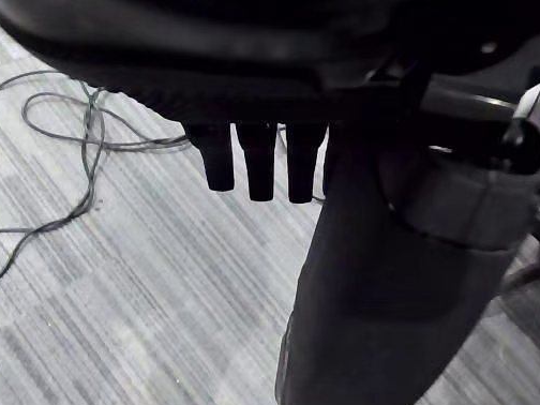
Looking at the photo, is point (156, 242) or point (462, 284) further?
point (156, 242)

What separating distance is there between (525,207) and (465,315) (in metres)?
0.029

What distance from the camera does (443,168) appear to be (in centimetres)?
6.3

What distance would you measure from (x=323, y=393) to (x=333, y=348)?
22 mm

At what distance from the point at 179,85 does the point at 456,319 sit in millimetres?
79

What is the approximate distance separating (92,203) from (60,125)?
179 millimetres

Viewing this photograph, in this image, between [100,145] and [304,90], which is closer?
[304,90]

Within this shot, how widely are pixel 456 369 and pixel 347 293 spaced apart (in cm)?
74.7

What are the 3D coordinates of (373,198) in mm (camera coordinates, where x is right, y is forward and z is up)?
(24, 72, 1)

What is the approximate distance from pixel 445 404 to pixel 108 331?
64.4 cm

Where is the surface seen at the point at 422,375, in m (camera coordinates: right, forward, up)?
(0.045, 0.089, -0.051)

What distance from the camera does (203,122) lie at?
0.080 meters

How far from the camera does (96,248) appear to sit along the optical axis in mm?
609

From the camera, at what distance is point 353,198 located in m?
0.078

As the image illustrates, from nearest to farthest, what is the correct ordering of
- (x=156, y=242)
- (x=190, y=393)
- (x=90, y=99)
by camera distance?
(x=190, y=393) → (x=156, y=242) → (x=90, y=99)

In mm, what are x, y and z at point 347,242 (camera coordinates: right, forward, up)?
(20, 80, -10)

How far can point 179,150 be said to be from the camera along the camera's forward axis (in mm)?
723

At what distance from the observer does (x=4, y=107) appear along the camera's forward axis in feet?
2.258

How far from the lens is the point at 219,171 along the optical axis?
0.459 feet

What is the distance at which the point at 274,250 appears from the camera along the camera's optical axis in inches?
26.15

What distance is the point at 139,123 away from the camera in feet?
2.406

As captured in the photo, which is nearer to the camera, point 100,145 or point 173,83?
point 173,83

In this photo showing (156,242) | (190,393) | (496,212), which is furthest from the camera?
(156,242)
